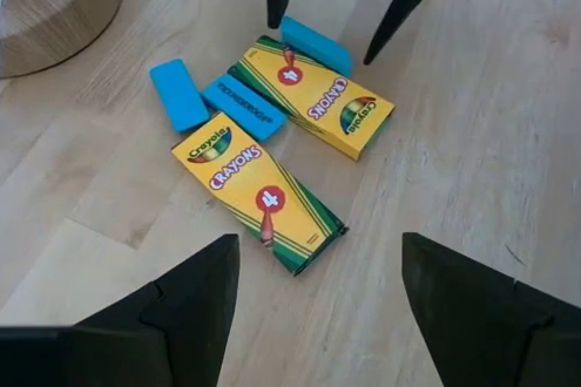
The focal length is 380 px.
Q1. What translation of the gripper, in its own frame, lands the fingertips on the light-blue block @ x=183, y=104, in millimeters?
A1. left by 69, up by 21, forward by 128

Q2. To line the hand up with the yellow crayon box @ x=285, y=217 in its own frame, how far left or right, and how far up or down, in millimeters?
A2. left by 9, down by 26

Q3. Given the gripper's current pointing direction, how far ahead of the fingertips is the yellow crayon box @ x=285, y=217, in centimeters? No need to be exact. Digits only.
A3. 7

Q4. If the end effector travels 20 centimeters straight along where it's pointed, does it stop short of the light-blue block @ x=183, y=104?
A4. No.

